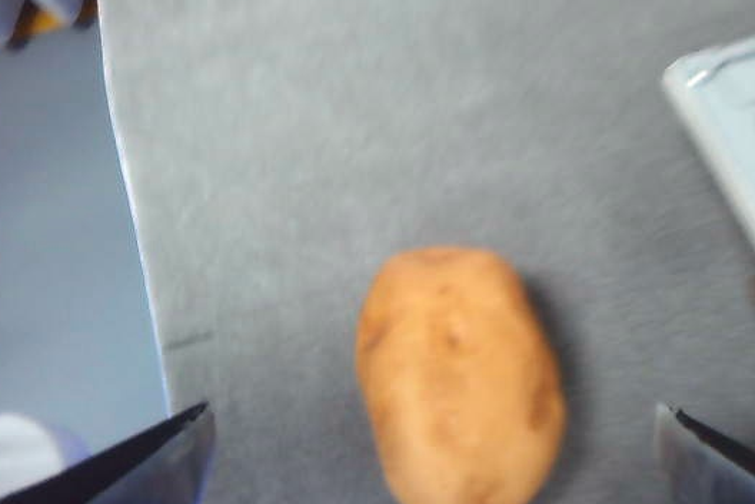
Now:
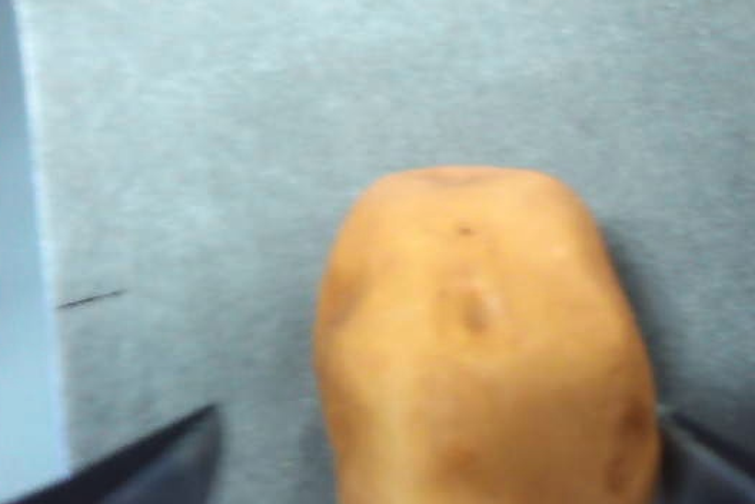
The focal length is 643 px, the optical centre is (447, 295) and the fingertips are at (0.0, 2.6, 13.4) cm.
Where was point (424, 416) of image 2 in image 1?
[427, 396]
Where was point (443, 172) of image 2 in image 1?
[428, 253]
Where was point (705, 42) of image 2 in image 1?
[593, 155]
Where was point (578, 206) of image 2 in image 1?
[508, 271]
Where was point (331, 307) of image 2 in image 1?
[366, 338]
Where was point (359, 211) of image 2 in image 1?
[381, 280]
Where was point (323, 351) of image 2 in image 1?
[363, 365]
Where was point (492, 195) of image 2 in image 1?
[458, 268]
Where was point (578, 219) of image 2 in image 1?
[507, 279]
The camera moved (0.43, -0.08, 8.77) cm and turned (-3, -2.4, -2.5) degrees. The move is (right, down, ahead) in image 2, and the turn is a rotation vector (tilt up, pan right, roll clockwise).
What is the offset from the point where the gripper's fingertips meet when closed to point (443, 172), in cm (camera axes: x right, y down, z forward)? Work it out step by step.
In image 1: (428, 253)
Lens distortion: small
Corrected for the turn = (428, 253) rotated by (3, 2.4, 2.5) degrees = (458, 219)
Shift in y = 219 - 172 = 47 px
Pixels from centre = 219 - 295 = -76 px
Depth = (focal length * move down - pixels from centre * move ahead) / shift = (643 * (-0.08) - (-76) * 8.77) / 47 = (-51.44 - (-666.52)) / 47 = 615.08 / 47 = 13.1 cm
Right of the camera = (x - centre x) * depth / focal length = (443 - 447) * 13.1 / 643 = -0.1 cm
Down from the camera = (y - centre y) * depth / focal length = (172 - 295) * 13.1 / 643 = -2.5 cm
From the fingertips = (right, down, depth) - fingertips = (-0.1, -2.5, 13.1) - (0.0, 2.6, 13.4) = (-0.1, -5.1, -0.3) cm
Between the fingers? no
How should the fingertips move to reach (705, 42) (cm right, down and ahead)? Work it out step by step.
In image 1: (593, 155)
Lens distortion: small
Corrected for the turn = (593, 155) rotated by (3, 2.4, 2.5) degrees = (631, 125)
Shift in y = 125 - 42 = 83 px
Pixels from centre = 125 - 295 = -170 px
Depth = (focal length * move down - pixels from centre * move ahead) / shift = (643 * (-0.08) - (-170) * 8.77) / 83 = (-51.44 - (-1490.9)) / 83 = 1439.46 / 83 = 17.3 cm
Right of the camera = (x - centre x) * depth / focal length = (705 - 447) * 17.3 / 643 = 6.9 cm
Down from the camera = (y - centre y) * depth / focal length = (42 - 295) * 17.3 / 643 = -6.8 cm
From the fingertips = (right, down, depth) - fingertips = (6.9, -6.8, 17.3) - (0.0, 2.6, 13.4) = (6.9, -9.4, 3.9) cm
Between the fingers? no
